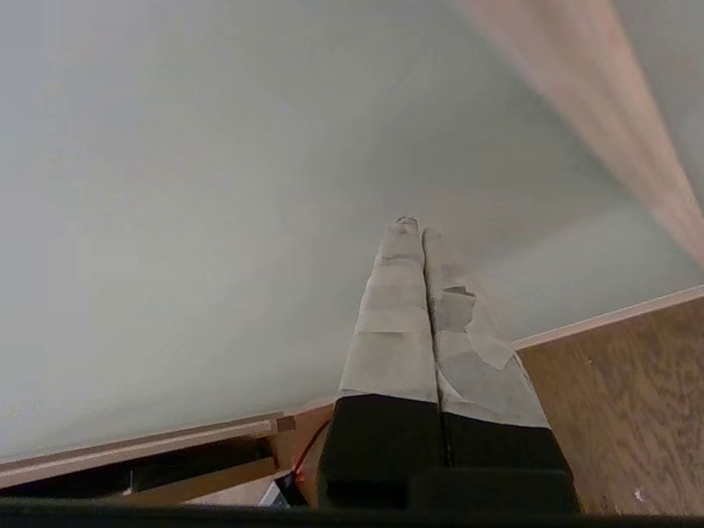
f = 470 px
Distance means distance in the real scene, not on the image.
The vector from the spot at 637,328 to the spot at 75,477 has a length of 115 centimeters.
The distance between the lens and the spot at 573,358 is 81 centimeters.
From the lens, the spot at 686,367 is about 70 centimeters away.
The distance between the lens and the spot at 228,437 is 116 centimeters.
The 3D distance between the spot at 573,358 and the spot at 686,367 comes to 17 centimeters.
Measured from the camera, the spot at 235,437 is 123 centimeters away.
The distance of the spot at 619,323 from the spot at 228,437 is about 91 centimeters.
